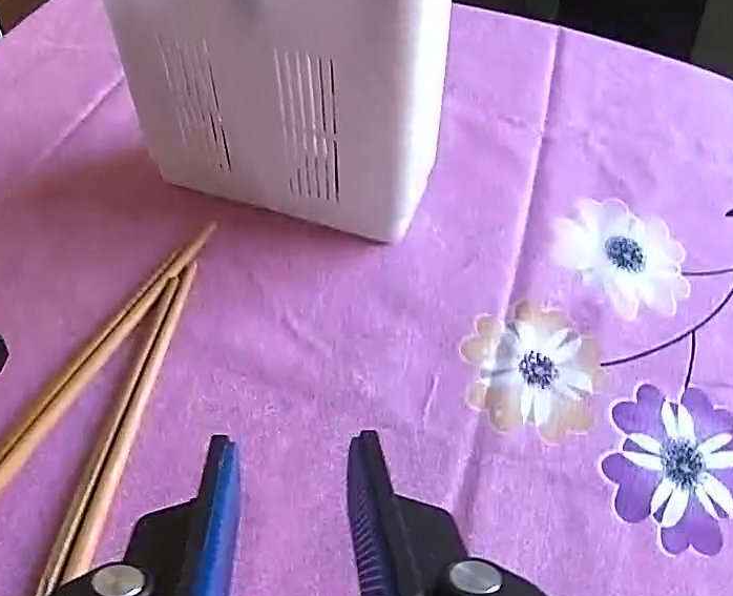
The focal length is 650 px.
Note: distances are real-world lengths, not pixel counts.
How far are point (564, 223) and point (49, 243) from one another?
0.253 m

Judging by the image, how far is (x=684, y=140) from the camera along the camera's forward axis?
0.354 m

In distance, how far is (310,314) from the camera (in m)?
0.270

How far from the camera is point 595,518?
217 mm

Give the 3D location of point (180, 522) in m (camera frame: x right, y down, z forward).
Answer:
(-0.029, 0.036, 0.095)

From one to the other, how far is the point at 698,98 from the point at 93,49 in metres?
0.421

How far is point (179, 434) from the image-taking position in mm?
235

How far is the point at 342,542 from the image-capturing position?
212mm

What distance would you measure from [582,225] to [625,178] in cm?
5.1

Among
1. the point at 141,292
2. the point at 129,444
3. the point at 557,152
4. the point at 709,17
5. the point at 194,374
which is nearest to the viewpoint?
the point at 129,444

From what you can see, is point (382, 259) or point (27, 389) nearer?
point (27, 389)

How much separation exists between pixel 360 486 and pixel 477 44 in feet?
1.206

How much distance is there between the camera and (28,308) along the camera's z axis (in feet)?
0.880

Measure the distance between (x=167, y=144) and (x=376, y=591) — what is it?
254mm

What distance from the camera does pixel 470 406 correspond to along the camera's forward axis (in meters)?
0.245

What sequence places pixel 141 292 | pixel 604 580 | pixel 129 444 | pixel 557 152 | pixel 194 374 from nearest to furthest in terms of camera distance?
pixel 604 580, pixel 129 444, pixel 194 374, pixel 141 292, pixel 557 152

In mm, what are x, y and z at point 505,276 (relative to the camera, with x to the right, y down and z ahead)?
(62, -9, 284)

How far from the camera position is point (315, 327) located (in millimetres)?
266

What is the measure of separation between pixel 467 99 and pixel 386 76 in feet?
0.530

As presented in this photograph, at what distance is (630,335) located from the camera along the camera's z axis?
266mm

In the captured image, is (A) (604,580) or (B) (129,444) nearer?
(A) (604,580)

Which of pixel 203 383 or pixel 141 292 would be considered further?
pixel 141 292

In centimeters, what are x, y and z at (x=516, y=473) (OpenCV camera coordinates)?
(5.6, 6.4, 22.8)
